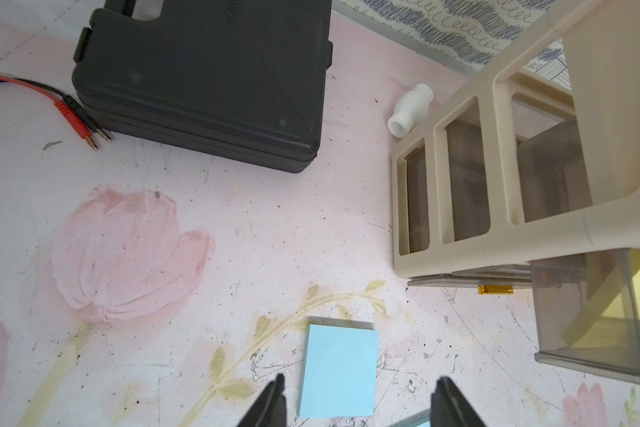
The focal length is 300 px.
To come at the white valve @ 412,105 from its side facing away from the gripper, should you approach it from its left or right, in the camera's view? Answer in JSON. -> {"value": "right"}
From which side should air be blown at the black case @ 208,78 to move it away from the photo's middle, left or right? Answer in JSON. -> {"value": "right"}
